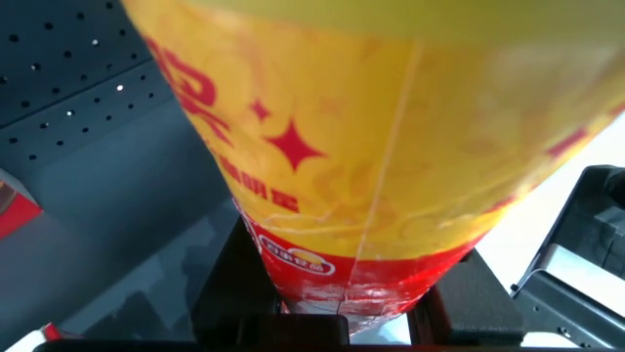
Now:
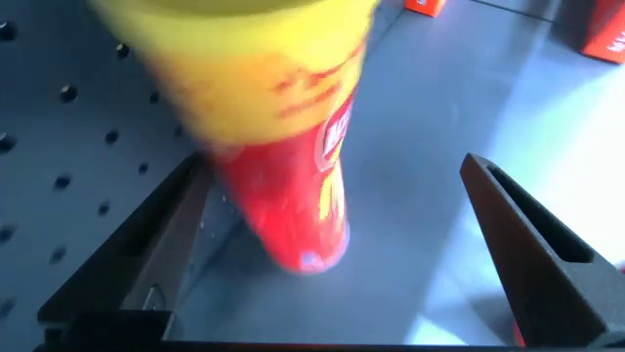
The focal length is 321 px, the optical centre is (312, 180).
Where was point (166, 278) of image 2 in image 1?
on the gripper
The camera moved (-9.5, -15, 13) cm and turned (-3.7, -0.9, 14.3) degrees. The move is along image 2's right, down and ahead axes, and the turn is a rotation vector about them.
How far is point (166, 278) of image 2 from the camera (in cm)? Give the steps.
Match in image 1: it moves with the camera, so can't triangulate
Estimated depth ≈ 8.7 cm
